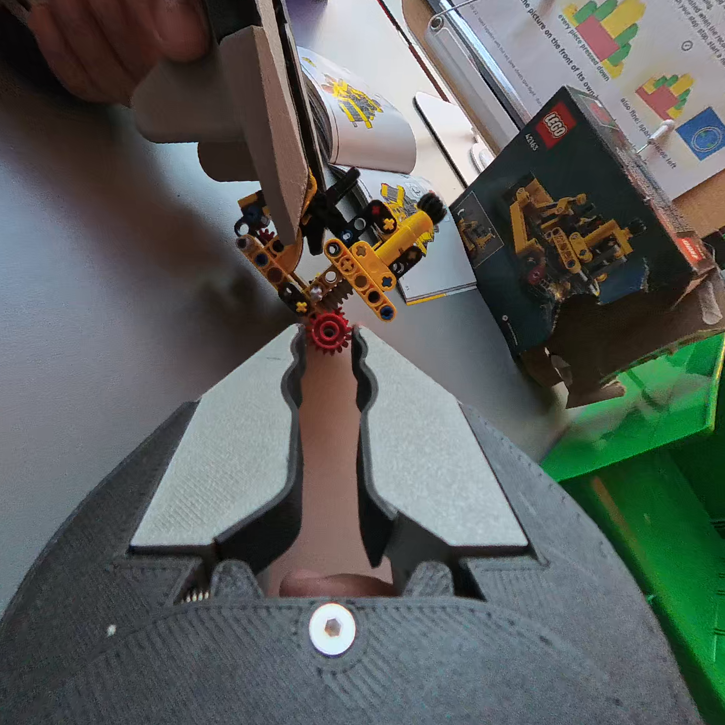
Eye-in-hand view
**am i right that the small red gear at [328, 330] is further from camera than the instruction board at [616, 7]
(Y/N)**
N

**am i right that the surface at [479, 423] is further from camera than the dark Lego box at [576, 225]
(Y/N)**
N

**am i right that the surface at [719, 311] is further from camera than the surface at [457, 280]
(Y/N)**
N

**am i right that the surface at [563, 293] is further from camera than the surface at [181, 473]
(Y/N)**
Y

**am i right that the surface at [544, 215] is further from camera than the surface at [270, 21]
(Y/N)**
Y

